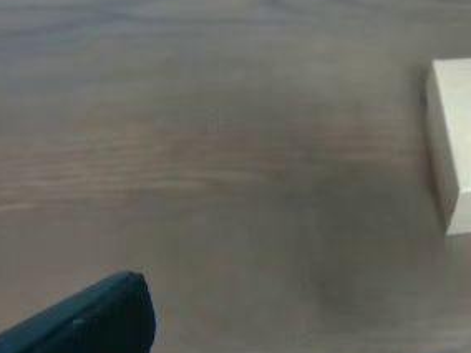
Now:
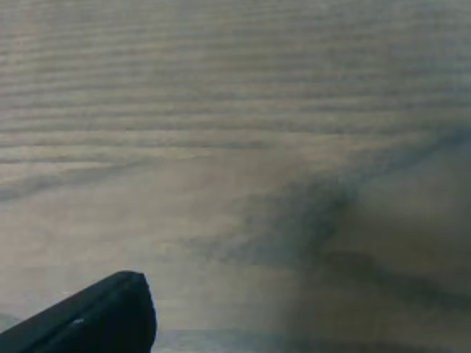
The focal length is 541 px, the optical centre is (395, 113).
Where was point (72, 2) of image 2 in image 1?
hidden
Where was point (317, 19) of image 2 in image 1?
[268, 303]
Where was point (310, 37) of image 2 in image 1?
[265, 314]
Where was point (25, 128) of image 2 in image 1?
out of view
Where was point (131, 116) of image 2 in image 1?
out of view
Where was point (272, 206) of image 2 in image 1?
out of view
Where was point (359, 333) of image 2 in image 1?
out of view
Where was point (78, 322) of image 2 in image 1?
on the gripper
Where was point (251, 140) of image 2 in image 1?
out of view
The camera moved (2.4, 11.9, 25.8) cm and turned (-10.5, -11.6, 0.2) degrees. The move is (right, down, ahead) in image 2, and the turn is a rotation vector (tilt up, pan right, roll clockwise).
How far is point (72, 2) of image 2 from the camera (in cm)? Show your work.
In image 1: hidden, so can't triangulate
Estimated depth ≈ 26.8 cm
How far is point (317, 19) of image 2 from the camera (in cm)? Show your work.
In image 1: (268, 303)
Lens distortion: small
With the camera's turn undone = (268, 303) rotated by (10.5, 11.6, -0.2) degrees = (384, 194)
Parallax in y = 194 - 19 = 175 px
Pixels from centre = 194 - 113 = 81 px
Depth = (focal length · move down - pixels from centre · move ahead) / parallax = (541 · 11.9 - 81 · 25.8) / 175 = (6437.9 - 2089.8) / 175 = 4348.1 / 175 = 24.8 cm
